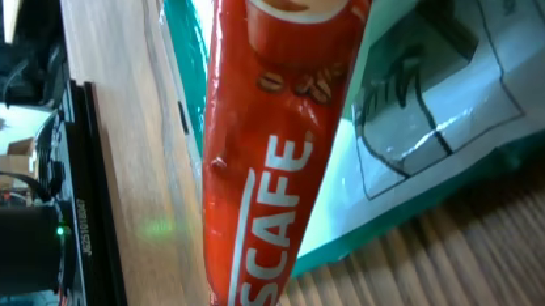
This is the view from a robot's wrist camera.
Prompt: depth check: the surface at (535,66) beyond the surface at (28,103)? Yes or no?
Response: no

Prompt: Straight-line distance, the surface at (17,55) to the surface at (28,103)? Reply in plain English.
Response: I'd say 301 millimetres.

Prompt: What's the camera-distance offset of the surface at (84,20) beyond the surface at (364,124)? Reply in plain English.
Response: By about 299 millimetres.

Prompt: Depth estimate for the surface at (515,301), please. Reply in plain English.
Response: It's roughly 95 millimetres from the lens.

